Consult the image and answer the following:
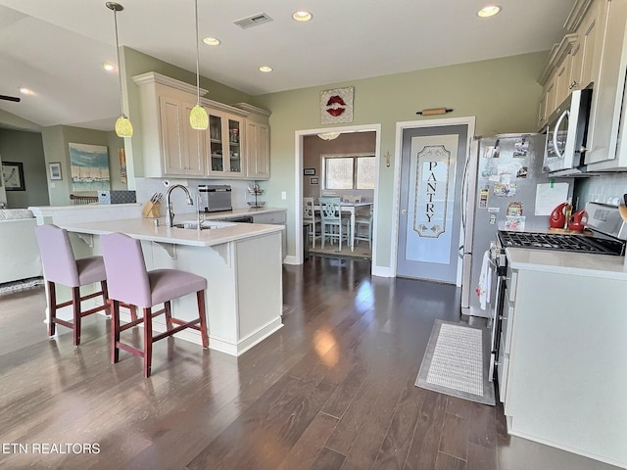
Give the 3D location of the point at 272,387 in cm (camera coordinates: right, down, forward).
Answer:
(-26, 97, 206)

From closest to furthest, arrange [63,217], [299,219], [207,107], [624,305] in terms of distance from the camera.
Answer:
[624,305]
[63,217]
[207,107]
[299,219]

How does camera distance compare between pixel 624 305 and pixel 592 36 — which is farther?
pixel 592 36

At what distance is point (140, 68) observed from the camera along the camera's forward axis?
11.6 feet

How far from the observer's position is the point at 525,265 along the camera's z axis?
1574 millimetres

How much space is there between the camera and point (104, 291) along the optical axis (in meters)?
2.84

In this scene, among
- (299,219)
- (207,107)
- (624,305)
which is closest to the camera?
(624,305)

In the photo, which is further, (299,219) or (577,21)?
(299,219)

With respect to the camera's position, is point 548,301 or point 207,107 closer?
point 548,301

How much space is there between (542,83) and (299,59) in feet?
8.81

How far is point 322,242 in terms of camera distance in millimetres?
6488

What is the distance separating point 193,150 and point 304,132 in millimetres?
1740

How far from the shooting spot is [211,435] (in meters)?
1.65

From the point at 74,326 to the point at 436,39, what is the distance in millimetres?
4140

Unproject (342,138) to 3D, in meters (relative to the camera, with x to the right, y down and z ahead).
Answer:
(0.73, -2.44, 8.20)

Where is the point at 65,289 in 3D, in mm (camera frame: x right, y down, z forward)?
(-2332, 511, 3039)

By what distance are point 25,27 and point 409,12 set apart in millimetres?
3846

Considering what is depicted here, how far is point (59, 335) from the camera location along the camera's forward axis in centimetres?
271

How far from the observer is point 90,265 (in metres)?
2.62

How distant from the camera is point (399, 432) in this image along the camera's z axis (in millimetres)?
1690

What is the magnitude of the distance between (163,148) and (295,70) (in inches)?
74.9

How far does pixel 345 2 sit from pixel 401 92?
1.87 m

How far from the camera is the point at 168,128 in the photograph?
362 centimetres
